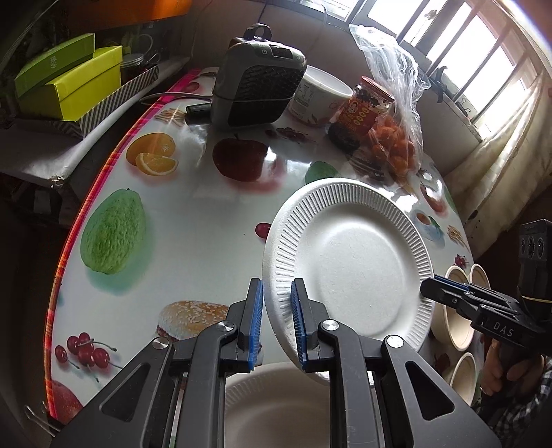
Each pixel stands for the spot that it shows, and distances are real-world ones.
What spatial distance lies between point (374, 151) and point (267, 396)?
41.6cm

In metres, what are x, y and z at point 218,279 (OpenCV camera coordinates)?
(-0.049, 0.042, 0.181)

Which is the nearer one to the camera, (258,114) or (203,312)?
(203,312)

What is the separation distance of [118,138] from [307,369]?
44.6 cm

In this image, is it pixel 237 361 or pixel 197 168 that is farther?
pixel 197 168

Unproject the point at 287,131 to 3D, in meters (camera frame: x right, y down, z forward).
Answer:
(0.021, -0.163, 0.318)

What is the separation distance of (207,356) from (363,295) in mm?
130

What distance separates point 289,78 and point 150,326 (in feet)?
1.018

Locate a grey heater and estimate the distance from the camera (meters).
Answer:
(257, 88), 0.212 meters

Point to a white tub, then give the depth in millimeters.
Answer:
(319, 94), 291 millimeters

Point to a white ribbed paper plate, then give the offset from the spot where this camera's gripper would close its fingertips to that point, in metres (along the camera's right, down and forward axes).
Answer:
(358, 265), offset (0.068, -0.007, 0.029)

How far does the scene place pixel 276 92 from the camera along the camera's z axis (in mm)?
234

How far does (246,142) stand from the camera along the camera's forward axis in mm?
273

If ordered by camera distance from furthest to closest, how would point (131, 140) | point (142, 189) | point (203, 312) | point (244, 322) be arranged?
point (131, 140), point (142, 189), point (203, 312), point (244, 322)

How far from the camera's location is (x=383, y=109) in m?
0.266

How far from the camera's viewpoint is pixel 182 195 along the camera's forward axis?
20.5 cm

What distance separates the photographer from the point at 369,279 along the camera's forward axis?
0.159 meters

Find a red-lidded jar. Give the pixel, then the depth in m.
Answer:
(362, 114), 0.283 m

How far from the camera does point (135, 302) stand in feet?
0.476

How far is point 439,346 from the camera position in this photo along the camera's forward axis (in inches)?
8.70

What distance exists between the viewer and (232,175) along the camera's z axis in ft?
0.780
